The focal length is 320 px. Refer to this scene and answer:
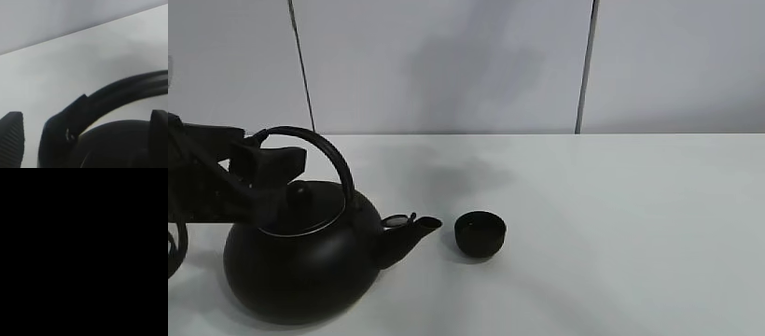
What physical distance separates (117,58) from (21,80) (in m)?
0.130

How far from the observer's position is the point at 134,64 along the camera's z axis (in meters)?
0.415

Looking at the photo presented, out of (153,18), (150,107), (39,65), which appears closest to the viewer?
(150,107)

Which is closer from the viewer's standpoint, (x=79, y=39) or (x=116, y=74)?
(x=116, y=74)

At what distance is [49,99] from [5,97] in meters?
0.053

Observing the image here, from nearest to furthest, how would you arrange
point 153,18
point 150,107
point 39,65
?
point 150,107 < point 39,65 < point 153,18

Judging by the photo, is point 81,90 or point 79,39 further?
point 79,39

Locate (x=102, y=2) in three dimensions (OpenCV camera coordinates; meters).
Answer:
(0.028, -0.125, 0.485)

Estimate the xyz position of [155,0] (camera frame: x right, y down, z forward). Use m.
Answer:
(0.122, -0.142, 0.541)

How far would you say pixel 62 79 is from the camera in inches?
15.77

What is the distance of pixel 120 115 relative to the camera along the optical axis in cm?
34.5

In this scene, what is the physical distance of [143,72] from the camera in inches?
15.84

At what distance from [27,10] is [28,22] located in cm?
1.9

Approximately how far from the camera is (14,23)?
43.0 cm

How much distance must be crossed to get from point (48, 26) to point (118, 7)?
12.3 cm

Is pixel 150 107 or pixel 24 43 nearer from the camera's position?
pixel 150 107

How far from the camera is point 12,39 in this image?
0.446 m

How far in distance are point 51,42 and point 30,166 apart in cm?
21.7

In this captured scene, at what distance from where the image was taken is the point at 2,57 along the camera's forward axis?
44.5cm

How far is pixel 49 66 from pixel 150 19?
19.1cm

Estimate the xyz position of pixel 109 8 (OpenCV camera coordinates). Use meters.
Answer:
(0.041, -0.120, 0.500)

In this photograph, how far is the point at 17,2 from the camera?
0.413m

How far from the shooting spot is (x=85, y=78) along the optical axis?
15.72 inches
